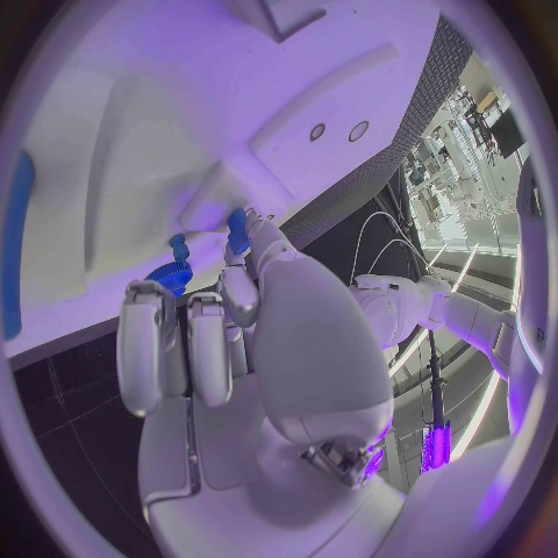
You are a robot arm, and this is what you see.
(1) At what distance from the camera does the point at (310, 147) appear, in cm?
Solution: 9.9 cm.
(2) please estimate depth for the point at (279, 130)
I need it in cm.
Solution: 7.5 cm.
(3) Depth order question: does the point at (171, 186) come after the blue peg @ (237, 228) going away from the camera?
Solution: No.
